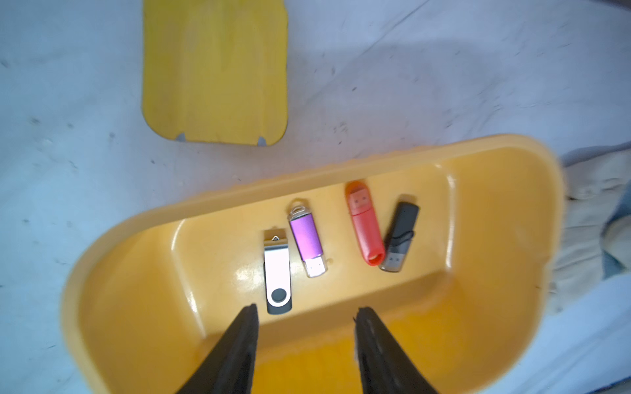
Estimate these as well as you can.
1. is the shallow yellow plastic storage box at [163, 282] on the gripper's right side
nope
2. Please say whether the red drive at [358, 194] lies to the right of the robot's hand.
yep
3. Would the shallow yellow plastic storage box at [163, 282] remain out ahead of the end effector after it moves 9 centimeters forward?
nope
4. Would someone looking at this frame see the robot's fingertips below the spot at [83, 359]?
nope
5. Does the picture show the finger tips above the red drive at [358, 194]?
nope
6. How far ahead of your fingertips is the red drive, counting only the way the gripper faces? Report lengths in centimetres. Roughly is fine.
approximately 8 centimeters
